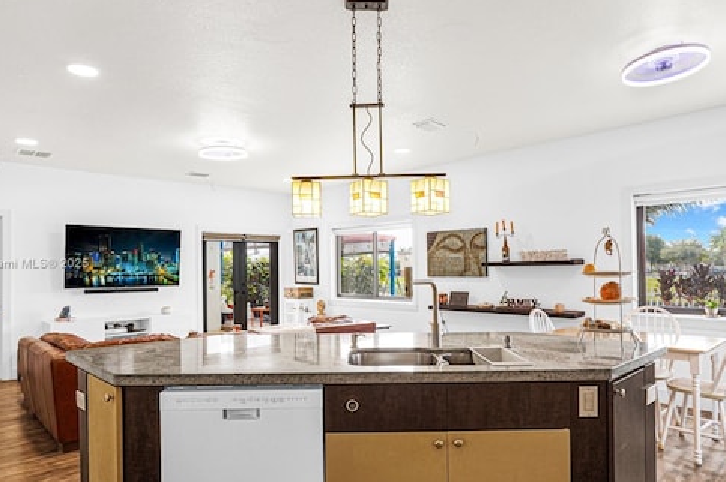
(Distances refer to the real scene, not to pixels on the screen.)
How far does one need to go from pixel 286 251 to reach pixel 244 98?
16.8 feet

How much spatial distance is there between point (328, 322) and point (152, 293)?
2.89 m

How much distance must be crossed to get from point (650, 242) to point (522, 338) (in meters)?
2.98

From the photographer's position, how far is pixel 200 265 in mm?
7756

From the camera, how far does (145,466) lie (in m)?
1.86

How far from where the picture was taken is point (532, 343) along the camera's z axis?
2465 mm

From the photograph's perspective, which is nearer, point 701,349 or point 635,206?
point 701,349

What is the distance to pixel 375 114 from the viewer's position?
170 inches

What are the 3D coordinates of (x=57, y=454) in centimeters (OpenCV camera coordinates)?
(-219, 154, 356)

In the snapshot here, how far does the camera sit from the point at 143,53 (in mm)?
3159

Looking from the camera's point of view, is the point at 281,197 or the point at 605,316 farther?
the point at 281,197

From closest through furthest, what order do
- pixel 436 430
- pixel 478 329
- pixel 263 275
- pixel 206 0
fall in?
pixel 436 430, pixel 206 0, pixel 478 329, pixel 263 275

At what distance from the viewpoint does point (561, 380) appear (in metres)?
1.81

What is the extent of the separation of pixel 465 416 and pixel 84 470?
1709 mm

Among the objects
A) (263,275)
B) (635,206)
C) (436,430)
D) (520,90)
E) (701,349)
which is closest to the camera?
(436,430)

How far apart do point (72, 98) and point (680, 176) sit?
16.8 ft

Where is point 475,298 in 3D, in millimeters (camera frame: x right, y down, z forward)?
(1402, 714, 6082)

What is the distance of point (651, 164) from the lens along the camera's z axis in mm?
4595

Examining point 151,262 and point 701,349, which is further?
point 151,262

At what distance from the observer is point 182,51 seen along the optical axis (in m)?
3.15

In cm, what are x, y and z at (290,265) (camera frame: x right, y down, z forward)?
(-128, 44, 888)

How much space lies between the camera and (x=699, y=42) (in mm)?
3000

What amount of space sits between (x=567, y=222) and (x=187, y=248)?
17.9 feet
